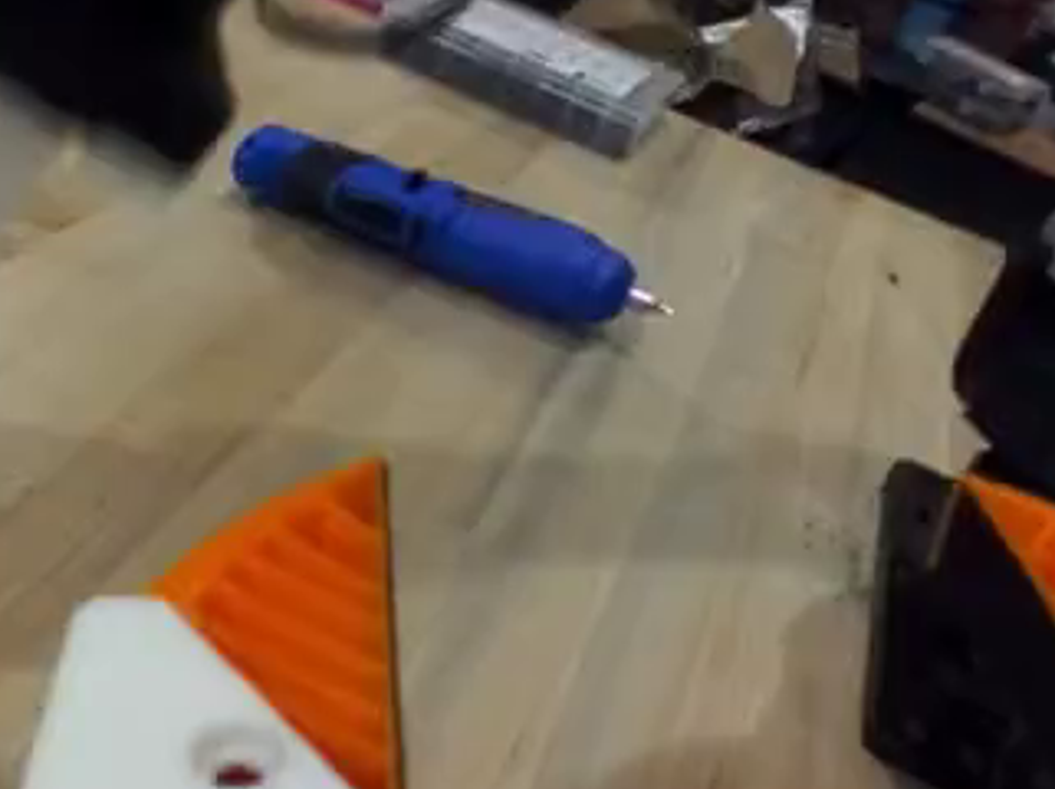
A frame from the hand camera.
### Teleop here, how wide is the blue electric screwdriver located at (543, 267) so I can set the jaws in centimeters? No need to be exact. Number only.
4

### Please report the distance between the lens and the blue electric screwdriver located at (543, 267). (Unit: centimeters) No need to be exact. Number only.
56

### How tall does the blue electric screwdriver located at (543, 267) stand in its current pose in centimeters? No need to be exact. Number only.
4

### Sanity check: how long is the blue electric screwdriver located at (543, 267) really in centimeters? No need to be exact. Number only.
23

